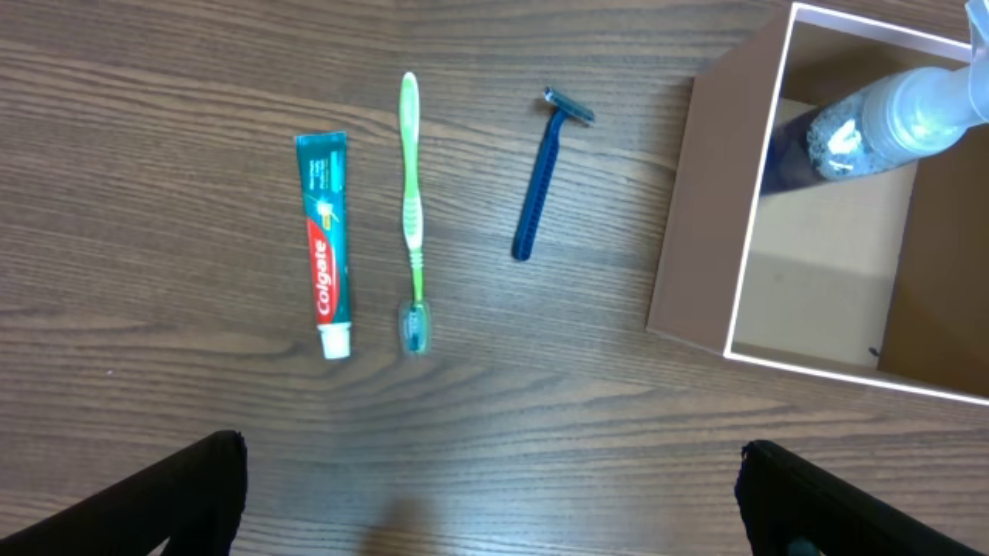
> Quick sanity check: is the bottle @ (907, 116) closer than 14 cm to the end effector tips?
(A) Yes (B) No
(B)
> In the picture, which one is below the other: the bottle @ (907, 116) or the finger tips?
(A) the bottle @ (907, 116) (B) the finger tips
(B)
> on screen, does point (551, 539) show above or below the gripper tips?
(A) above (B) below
(B)
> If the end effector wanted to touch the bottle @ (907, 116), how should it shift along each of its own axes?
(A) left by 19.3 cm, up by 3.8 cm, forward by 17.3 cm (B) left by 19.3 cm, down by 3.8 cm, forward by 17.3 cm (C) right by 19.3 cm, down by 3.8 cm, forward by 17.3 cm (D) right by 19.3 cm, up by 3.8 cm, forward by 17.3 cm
(D)
